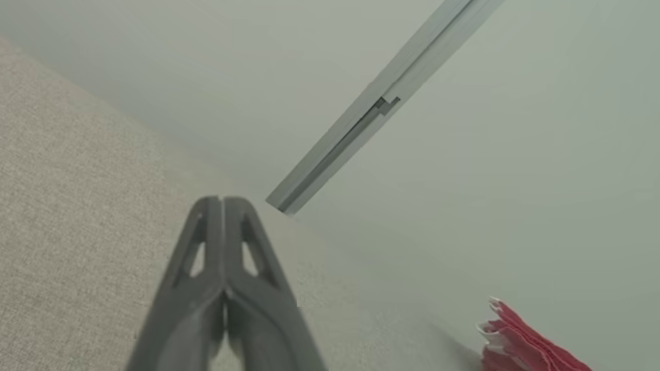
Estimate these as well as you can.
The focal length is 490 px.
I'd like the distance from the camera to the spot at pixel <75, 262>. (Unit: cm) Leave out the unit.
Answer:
23.2
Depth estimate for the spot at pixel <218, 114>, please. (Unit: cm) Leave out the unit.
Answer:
73.1
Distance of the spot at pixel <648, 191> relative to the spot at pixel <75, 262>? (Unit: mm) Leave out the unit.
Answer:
1016
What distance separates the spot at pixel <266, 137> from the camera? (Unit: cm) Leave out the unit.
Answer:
77.1
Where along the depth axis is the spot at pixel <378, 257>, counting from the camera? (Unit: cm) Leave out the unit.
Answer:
94.0
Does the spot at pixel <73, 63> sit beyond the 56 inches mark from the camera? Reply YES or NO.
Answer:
NO
